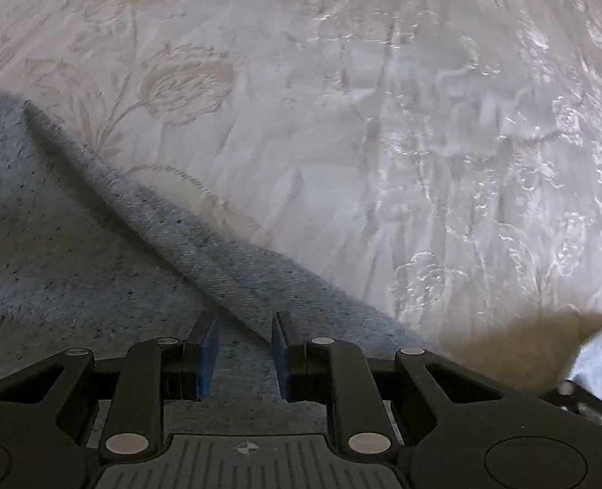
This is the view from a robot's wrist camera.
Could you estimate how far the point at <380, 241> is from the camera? It's about 23.7 cm away.
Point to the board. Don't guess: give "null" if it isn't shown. null
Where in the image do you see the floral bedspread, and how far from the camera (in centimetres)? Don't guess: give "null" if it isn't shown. <361, 81>, 25.0 cm
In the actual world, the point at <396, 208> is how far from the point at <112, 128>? Around 16.9 cm, point to point.
